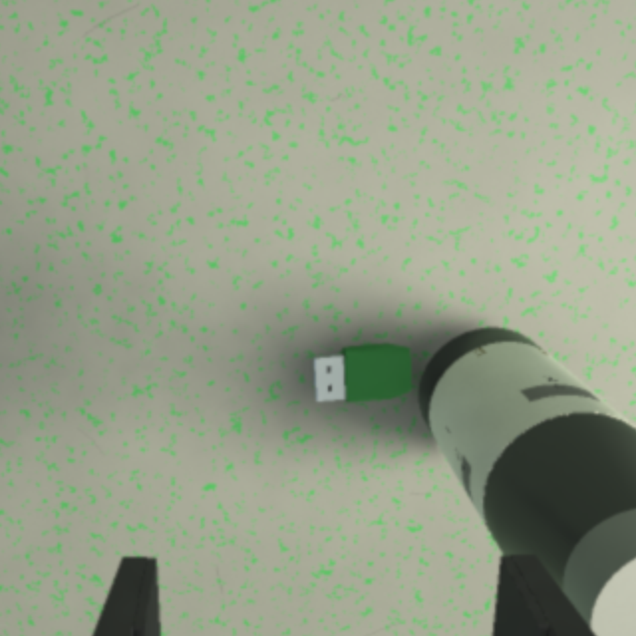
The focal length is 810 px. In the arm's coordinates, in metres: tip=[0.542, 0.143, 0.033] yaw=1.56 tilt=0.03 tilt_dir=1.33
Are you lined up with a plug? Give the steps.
Plug: pixel (362, 372)
Going straight down, the gripper lands at: (280, 369)
Gap right in the picture ≈ 0.024 m
Gap up in the picture ≈ 0.002 m
Picture right, in the arm's axes = (cos(yaw), sin(yaw)) = (cos(1.56), sin(1.56)) = (0.011, 1.000)
Picture up, in the arm's axes = (-sin(yaw), cos(yaw)) = (-1.000, 0.011)
Move = gap right × picture right + gap up × picture up = 0.024 × (0.011, 1.000) + 0.002 × (-1.000, 0.011) = (-0.002, 0.024) m
New position = tip + move = (0.542, 0.143) + (-0.002, 0.024) = (0.540, 0.167) m
Length of the move = √((-0.002)² + 0.024²) = 0.024 m
Lined up (within 0.02 m)? 0.024 ≥ 0.02, so no
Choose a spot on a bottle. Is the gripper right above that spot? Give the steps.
Bottle: pixel (581, 501)
Going straight down, the gripper lands at: (280, 369)
Gap right in the picture ≈ 0.055 m
Gap up in the picture ≈ 0.005 m, after correcting for the viewing angle (in raw pixels, the point is below the landing spot)
Picture right, in the arm's axes = (cos(yaw), sin(yaw)) = (cos(1.56), sin(1.56)) = (0.011, 1.000)
Picture up, in the arm's axes = (-sin(yaw), cos(yaw)) = (-1.000, 0.011)
Move = gap right × picture right + gap up × picture up = 0.055 × (0.011, 1.000) + 0.005 × (-1.000, 0.011) = (-0.004, 0.055) m
New position = tip + move = (0.542, 0.143) + (-0.004, 0.055) = (0.538, 0.198) m
Length of the move = √((-0.004)² + 0.055²) = 0.055 m
Lined up (within 0.02 m)? 0.055 ≥ 0.02, so no
